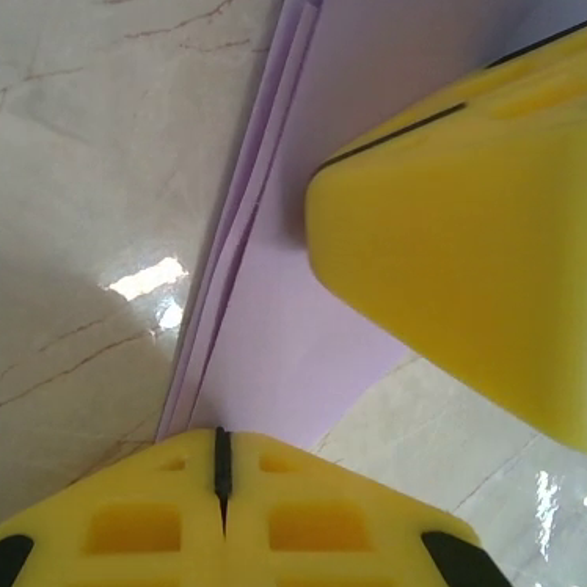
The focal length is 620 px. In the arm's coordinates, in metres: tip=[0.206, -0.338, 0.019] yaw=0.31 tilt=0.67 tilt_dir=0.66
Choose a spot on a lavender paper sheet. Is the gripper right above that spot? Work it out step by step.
Lavender paper sheet: at (432, 13)
Going straight down, the gripper lands at: (212, 458)
Offset right in the image ≈ 0.044 m
Offset up in the image ≈ 0.068 m
Image right, in the arm's axes = (cos(yaw), sin(yaw)) = (cos(0.31), sin(0.31)) = (0.952, 0.305)
Image up, in the arm's axes = (-sin(yaw), cos(yaw)) = (-0.305, 0.952)
Move = offset right × image right + offset up × image up = 0.044 × (0.952, 0.305) + 0.068 × (-0.305, 0.952) = (0.021, 0.078) m
New position = tip + move = (0.206, -0.338) + (0.021, 0.078) = (0.227, -0.260) m
Length of the move = √(0.021² + 0.078²) = 0.081 m
Lined up (within 0.02 m)? 0.081 ≥ 0.02, so no
